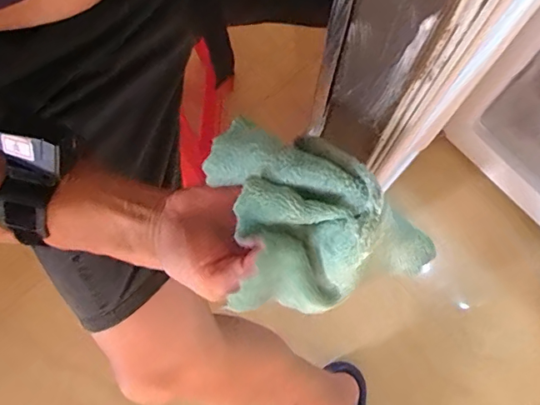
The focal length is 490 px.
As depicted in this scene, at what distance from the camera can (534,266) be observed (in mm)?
964

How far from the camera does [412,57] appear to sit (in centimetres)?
24.3

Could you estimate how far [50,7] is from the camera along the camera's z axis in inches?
15.46

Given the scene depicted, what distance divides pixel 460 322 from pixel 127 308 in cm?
70.0

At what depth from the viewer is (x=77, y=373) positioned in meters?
0.965

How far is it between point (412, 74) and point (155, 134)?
1.096ft

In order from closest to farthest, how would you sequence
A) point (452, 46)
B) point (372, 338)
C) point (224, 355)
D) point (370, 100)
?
point (452, 46) < point (370, 100) < point (224, 355) < point (372, 338)

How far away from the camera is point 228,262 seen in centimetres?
30.5

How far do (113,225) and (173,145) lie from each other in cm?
20.7

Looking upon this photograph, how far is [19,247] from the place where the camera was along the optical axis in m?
1.120

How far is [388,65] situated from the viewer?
260 mm

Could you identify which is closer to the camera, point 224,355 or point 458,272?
point 224,355

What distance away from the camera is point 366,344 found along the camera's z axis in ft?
2.995

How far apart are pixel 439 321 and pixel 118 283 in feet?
2.234

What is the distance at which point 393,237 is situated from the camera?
0.286m

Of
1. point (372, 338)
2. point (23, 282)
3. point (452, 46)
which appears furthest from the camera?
point (23, 282)

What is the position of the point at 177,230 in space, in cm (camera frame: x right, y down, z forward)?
(-6.2, 1.9, 32.6)

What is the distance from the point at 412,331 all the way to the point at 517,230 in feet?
0.969

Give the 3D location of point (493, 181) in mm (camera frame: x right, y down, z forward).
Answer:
(443, -42, 971)

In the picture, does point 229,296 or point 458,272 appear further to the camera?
point 458,272

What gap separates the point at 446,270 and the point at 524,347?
201mm

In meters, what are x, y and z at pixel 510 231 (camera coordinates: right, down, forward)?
(0.482, 0.058, 0.982)
